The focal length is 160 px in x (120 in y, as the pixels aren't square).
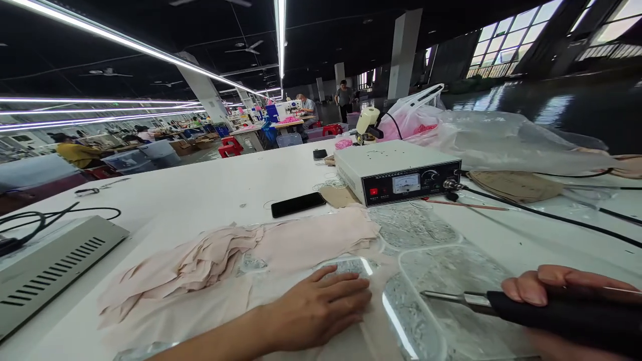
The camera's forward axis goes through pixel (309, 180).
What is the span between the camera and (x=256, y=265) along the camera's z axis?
0.322m

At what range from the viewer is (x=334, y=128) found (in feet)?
12.630

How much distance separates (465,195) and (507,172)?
0.185m

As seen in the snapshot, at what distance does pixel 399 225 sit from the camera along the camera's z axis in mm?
359

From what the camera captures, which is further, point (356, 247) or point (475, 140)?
point (475, 140)

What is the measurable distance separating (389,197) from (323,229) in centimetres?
20.6

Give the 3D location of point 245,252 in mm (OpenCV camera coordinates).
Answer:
(-144, 217, 356)

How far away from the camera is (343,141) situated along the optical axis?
926mm

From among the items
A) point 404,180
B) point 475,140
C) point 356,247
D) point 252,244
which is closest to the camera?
point 356,247

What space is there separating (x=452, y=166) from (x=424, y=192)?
108 millimetres

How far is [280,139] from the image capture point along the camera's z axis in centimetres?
322.5

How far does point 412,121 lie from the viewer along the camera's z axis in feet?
2.443

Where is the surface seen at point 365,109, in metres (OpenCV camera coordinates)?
(0.279, -0.471, 0.785)

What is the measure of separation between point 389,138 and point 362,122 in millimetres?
177

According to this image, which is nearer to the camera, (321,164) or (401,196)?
(401,196)

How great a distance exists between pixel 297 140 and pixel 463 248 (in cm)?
330.9

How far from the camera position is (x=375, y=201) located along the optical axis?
417mm

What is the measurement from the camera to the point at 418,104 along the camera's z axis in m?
0.729

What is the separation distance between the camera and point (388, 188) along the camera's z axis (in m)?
0.406

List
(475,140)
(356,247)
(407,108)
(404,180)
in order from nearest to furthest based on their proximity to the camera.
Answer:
(356,247) < (404,180) < (475,140) < (407,108)

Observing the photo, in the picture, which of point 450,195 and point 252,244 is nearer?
point 252,244

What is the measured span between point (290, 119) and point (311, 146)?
240.5cm

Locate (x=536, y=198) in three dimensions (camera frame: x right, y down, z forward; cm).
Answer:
(53.8, 5.5, 37.4)
